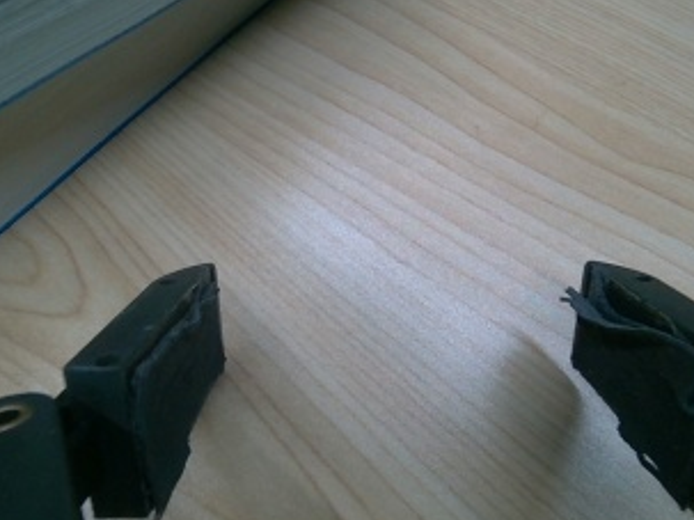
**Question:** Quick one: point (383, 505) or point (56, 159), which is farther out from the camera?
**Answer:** point (56, 159)

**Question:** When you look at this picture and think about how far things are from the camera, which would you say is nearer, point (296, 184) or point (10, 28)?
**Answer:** point (10, 28)

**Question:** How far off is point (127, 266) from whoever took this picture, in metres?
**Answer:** 0.113

